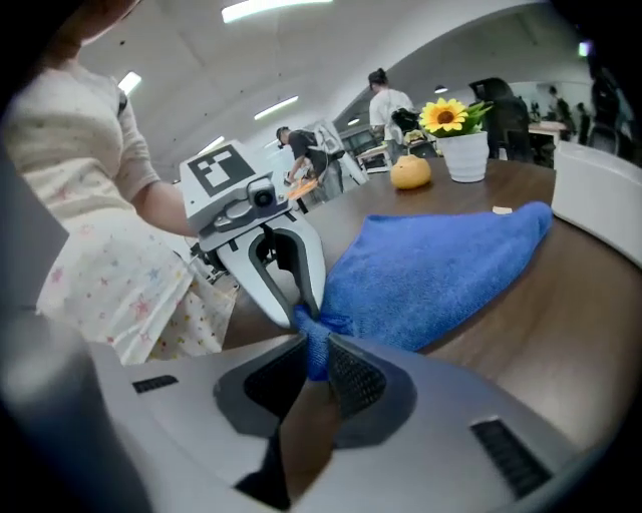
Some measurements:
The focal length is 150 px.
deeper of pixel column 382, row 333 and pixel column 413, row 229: pixel column 413, row 229
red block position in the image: not in frame
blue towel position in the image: column 430, row 266
